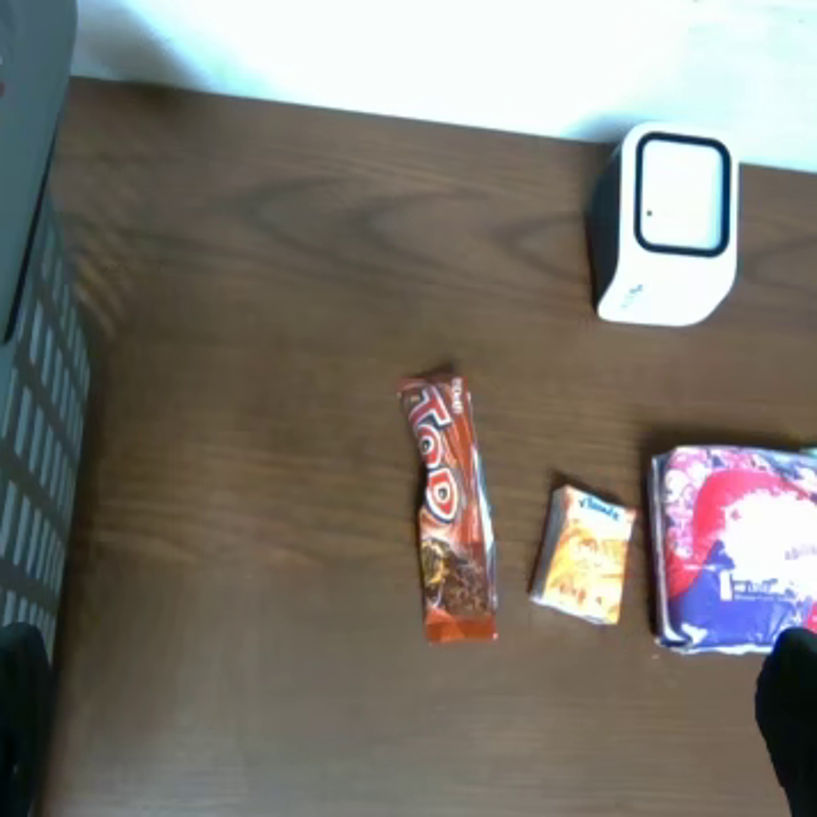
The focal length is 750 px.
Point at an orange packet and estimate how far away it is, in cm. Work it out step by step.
Pixel: (584, 554)
Edge pixels: (572, 616), (597, 497)
Apparent size = √((597 - 572)² + (616 - 497)²) = 122 px
Physical size ≈ 7.5 cm
Depth = focal length × physical size / apparent size = 750 × 7.5 / 122 = 46.1 cm
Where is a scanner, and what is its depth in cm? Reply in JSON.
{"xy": [668, 221], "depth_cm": 51.0}
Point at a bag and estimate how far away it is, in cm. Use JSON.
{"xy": [760, 549], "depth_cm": 44.6}
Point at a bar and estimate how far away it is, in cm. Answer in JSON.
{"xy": [446, 538], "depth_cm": 45.6}
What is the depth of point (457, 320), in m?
0.535
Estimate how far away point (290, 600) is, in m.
0.449
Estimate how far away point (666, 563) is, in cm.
45.6
